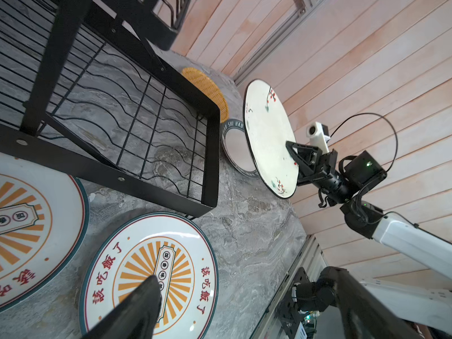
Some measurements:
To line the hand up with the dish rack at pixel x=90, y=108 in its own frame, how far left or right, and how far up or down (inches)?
Aligning the claw with the dish rack at pixel x=90, y=108 in gripper coordinates takes 10.4 in to the left and 1.4 in up.
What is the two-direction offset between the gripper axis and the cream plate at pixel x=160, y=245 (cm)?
The in-plane displacement from the gripper axis to the cream plate at pixel x=160, y=245 amounts to 14.3 cm to the left and 15.2 cm down.
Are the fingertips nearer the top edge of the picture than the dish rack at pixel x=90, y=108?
No.
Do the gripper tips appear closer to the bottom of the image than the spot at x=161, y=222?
Yes.
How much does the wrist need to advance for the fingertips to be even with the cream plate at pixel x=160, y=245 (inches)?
6.9 in or so.
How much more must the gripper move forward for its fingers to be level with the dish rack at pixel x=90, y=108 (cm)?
27.9 cm ahead.
